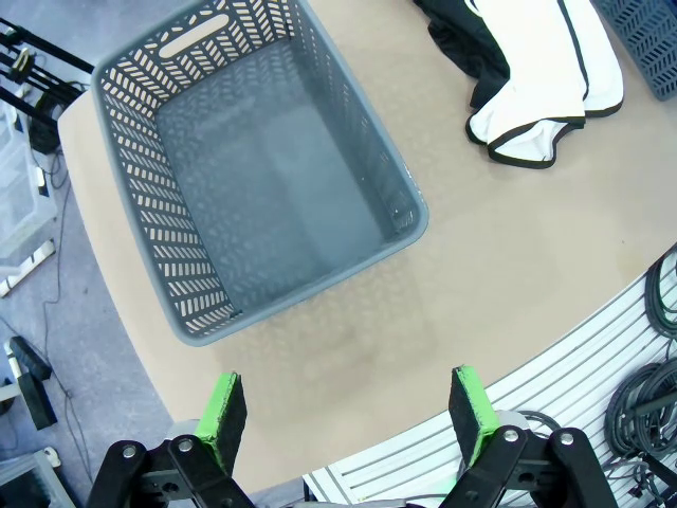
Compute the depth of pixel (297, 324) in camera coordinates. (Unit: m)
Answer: 0.408 m.
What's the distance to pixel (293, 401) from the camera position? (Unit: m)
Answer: 0.406 m.
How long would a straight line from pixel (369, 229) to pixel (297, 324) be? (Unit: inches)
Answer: 5.0 in.
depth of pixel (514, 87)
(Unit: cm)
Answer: 34.4 cm.
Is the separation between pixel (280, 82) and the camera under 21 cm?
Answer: No.
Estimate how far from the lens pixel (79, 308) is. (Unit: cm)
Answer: 135.7 cm.
